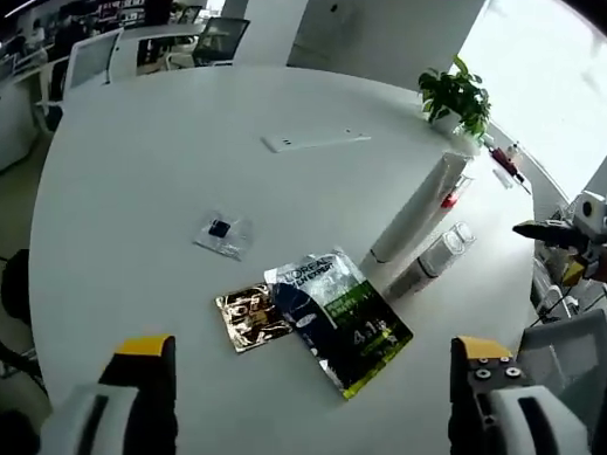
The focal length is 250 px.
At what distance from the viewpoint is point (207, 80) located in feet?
2.021

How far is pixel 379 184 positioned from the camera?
453mm

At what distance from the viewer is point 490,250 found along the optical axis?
434mm

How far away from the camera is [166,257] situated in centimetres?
24.7

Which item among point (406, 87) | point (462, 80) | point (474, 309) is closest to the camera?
point (474, 309)

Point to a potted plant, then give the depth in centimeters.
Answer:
(455,97), 75.2 centimeters

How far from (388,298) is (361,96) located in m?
0.864

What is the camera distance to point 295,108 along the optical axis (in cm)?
59.3

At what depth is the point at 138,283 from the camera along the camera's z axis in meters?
0.216

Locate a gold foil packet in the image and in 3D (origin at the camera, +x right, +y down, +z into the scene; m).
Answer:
[250,316], at (-0.053, 0.088, 0.231)

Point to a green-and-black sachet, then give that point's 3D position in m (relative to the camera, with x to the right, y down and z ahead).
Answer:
[344, 322], at (0.043, 0.102, 0.249)

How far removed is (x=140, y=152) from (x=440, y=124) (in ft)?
3.478

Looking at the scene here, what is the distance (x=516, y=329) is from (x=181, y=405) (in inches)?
20.93

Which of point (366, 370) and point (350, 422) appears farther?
point (366, 370)

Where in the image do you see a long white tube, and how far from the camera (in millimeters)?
(412, 216), 227 millimeters

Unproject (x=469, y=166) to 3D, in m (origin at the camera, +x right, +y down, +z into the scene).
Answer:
(0.622, -0.233, 0.757)

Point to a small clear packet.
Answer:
(220, 232)

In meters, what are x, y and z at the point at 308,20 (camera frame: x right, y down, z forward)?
(0.020, -2.950, 2.599)

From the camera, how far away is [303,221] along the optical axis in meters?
0.336

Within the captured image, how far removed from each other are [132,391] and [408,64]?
296.0cm

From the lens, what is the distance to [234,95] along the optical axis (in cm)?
56.7

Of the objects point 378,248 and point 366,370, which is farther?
point 378,248

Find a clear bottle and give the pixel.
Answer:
[433, 259]
